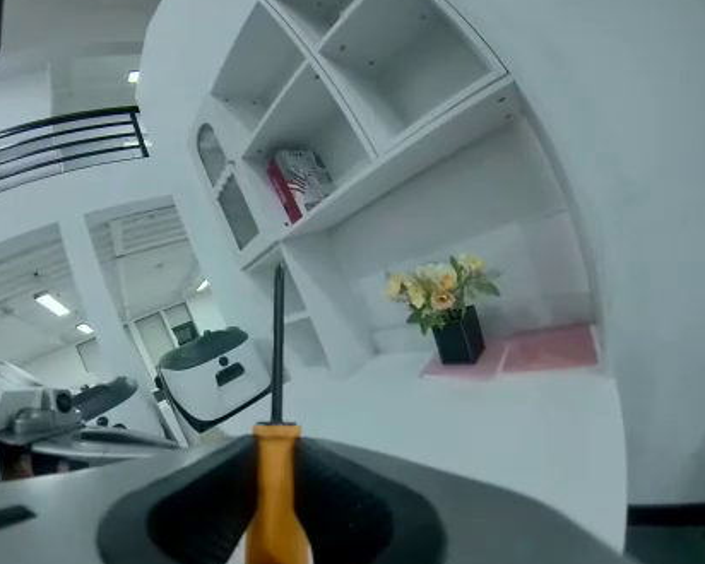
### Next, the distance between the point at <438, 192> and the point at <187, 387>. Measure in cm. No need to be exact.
Around 134 centimetres, point to point.

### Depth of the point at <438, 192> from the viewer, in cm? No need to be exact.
It's 73 centimetres away.

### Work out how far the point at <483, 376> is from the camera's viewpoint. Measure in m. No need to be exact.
Looks like 0.56 metres.

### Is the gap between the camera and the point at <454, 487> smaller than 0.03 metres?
No

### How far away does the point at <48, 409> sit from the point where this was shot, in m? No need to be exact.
About 0.09 metres.

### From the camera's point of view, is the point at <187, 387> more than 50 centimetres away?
Yes

